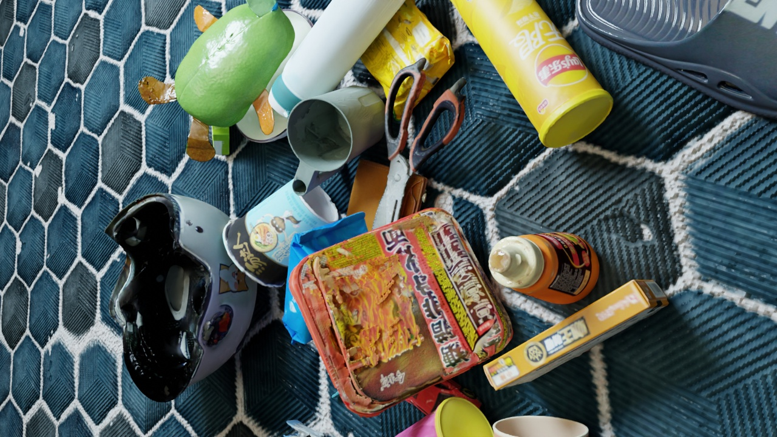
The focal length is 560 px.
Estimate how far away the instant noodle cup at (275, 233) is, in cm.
71.8
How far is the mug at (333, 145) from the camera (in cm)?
66.5
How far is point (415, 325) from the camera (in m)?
0.523
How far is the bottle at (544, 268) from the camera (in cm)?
47.4
